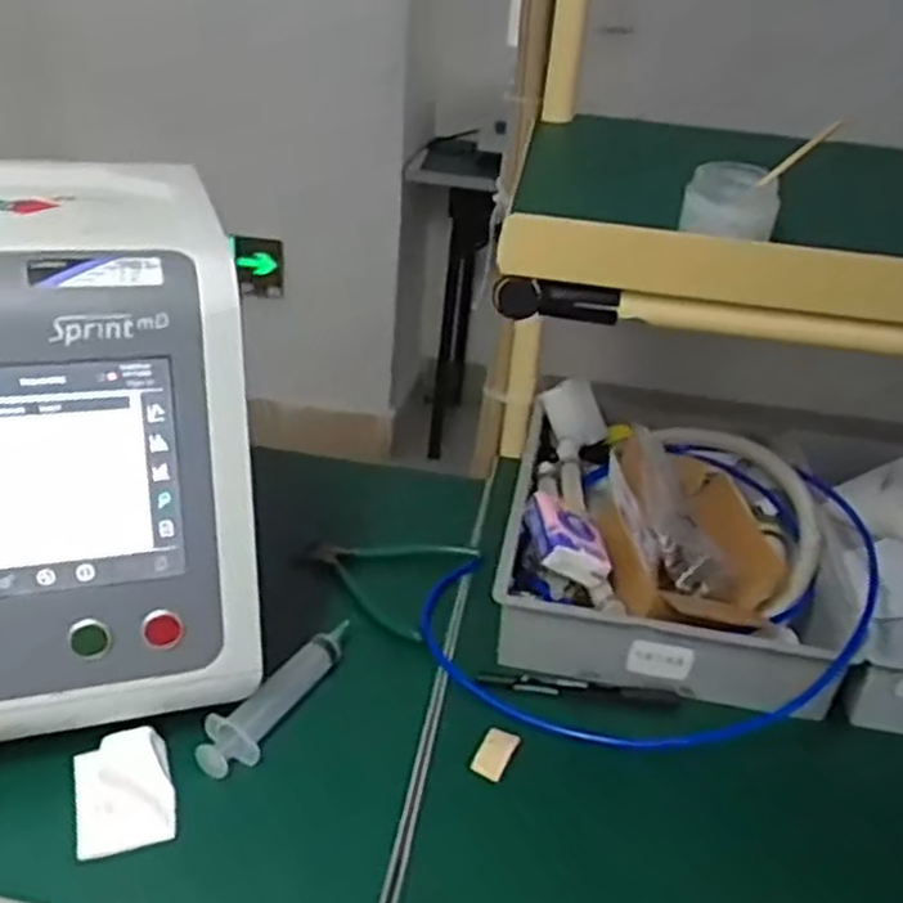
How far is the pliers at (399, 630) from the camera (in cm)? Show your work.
Opposite edges: (311, 556), (479, 556)
Real size parallel to the image plane ≈ 13.3 cm
Size in pixels = 479 - 311 = 168 px
Focal length ≈ 910 px
Distance from the camera = focal length × real size / size in pixels = 910 × 13.3 / 168 = 72.0 cm
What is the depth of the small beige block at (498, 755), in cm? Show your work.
Opposite edges: (507, 731), (482, 778)
Real size parallel to the image plane ≈ 3.4 cm
Size in pixels = √((507 - 482)² + (778 - 731)²) = 53 px
Distance from the camera = focal length × real size / size in pixels = 910 × 3.4 / 53 = 58.4 cm
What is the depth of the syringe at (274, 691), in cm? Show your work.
Opposite edges: (196, 763), (341, 656)
Real size parallel to the image plane ≈ 11.9 cm
Size in pixels = √((341 - 196)² + (763 - 656)²) = 180 px
Distance from the camera = focal length × real size / size in pixels = 910 × 11.9 / 180 = 60.2 cm
